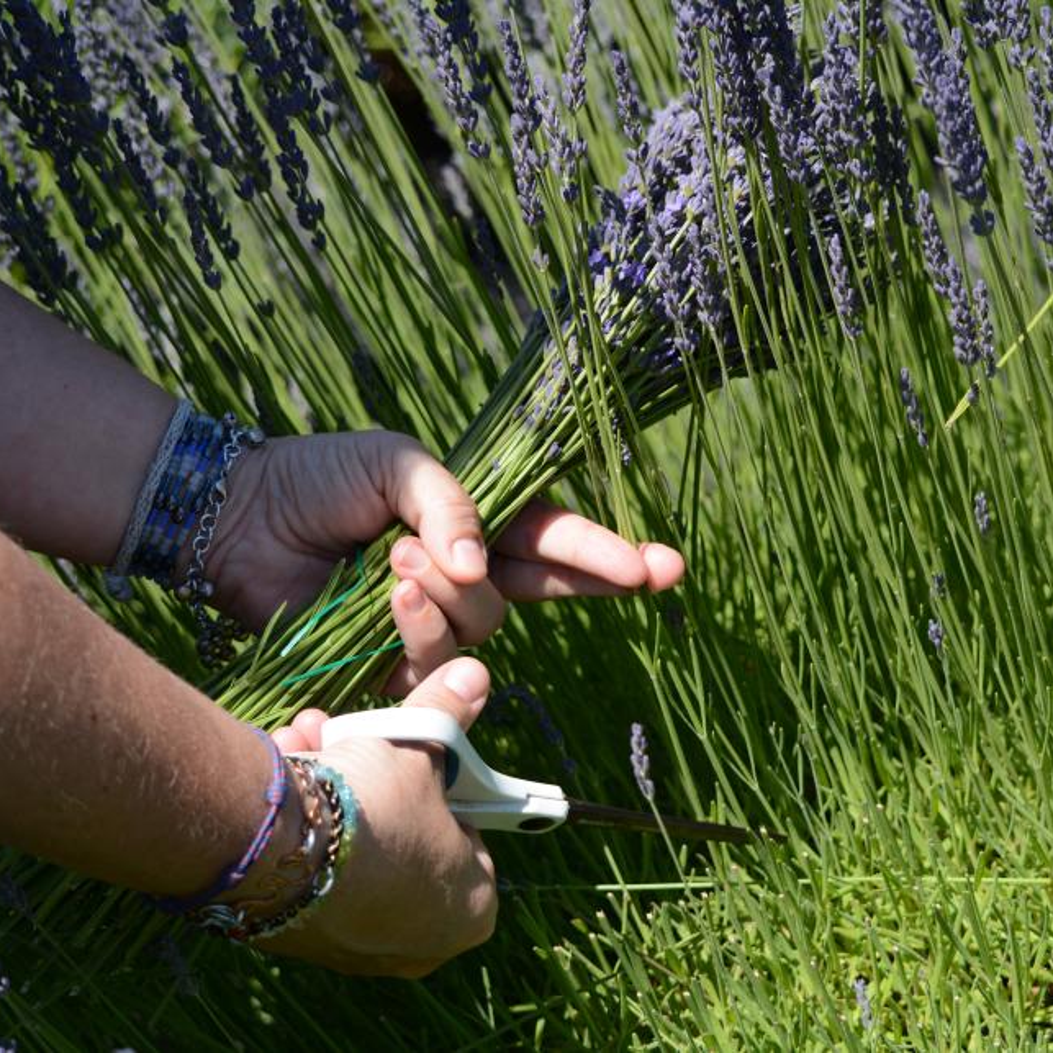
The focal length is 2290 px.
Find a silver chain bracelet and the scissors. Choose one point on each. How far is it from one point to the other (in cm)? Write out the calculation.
Silver chain bracelet: at (207, 524), depth ≈ 92.6 cm
Scissors: at (506, 791), depth ≈ 86.3 cm
Gap in the image plane ≈ 16.1 cm
Depth gap = 92.6 − 86.3 = 6.3 cm
Distance = √(gap in the image plane² + depth gap²) = √(16.1² + 6.3²) = 17.3 cm
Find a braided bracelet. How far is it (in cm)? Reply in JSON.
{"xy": [179, 511], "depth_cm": 92.4}
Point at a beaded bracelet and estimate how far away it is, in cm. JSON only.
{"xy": [254, 845], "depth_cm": 77.2}
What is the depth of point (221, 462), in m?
0.926
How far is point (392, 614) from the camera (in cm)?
89.3
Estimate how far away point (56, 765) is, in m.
0.726
